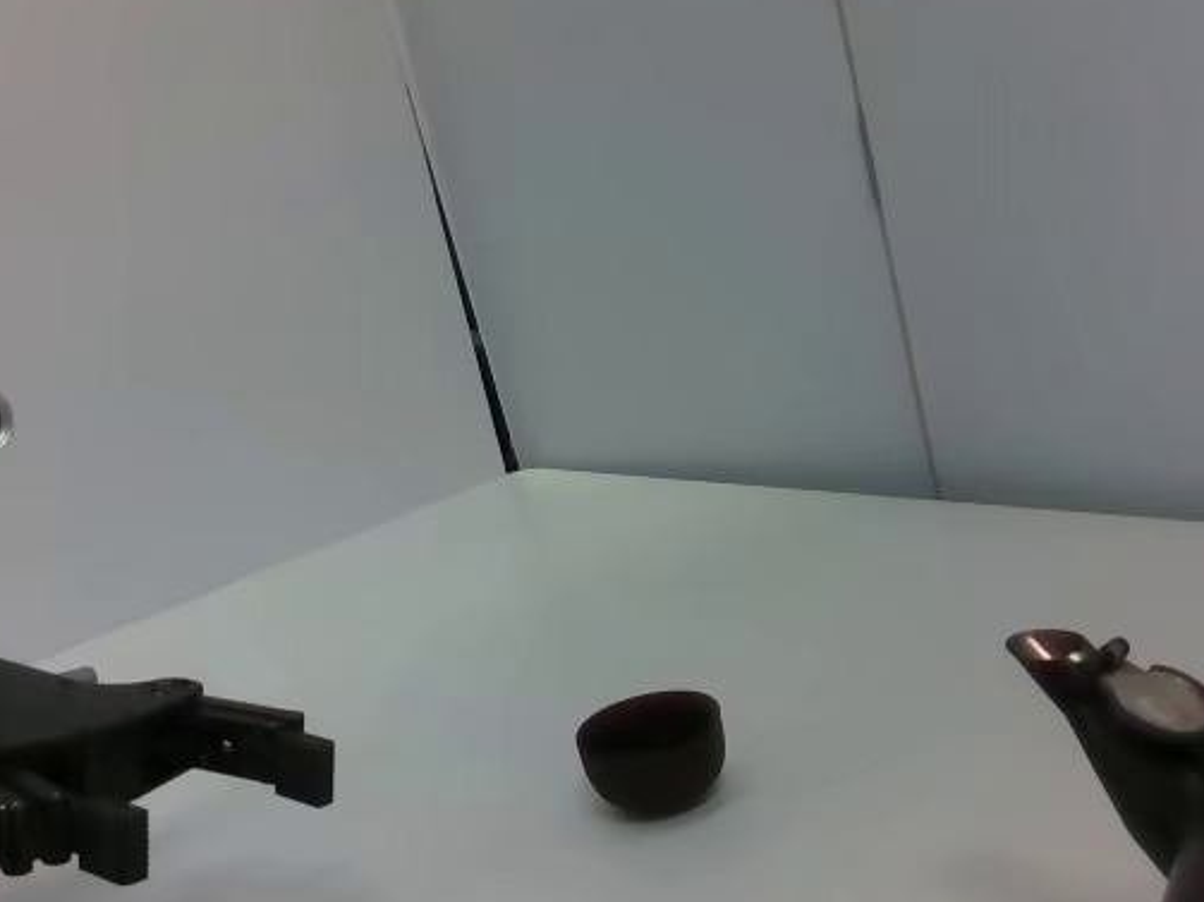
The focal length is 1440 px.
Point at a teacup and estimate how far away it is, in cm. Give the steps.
Pixel: (649, 752)
Edges: (580, 756), (724, 756)
Span in the image = 724 − 580 = 144 px
Actual span ≈ 4.9 cm
Depth = focal length × actual span / span in the image = 1440 × 4.9 / 144 = 49.0 cm
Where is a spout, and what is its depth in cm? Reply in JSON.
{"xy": [1114, 699], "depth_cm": 31.4}
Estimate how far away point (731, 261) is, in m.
0.823
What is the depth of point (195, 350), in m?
0.930
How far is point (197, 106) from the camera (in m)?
0.914
